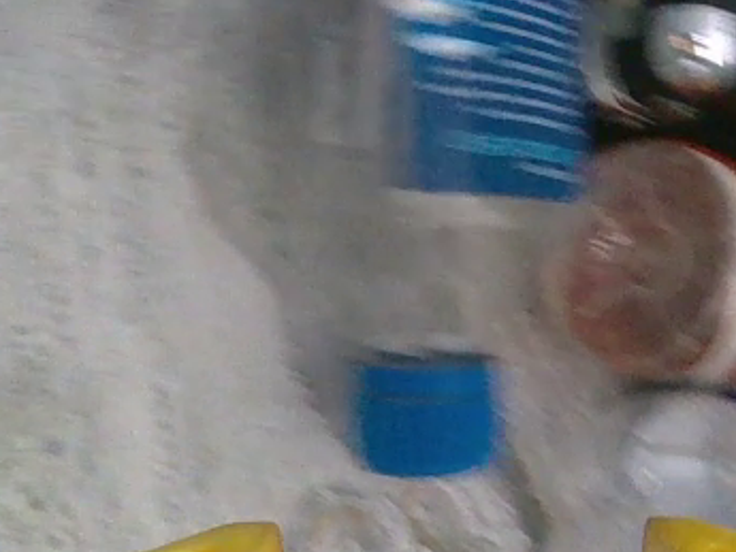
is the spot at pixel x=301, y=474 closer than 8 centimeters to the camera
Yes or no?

no

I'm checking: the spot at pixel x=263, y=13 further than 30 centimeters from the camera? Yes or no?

no

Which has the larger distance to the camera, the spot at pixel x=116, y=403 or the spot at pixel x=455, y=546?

That's the spot at pixel x=455, y=546.

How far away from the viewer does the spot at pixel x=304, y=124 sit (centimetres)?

I'd say 19.2 centimeters.

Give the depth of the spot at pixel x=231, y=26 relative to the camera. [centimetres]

That's 18.3 centimeters.

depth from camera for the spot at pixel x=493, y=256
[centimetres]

Roughly 22.1 centimeters from the viewpoint.

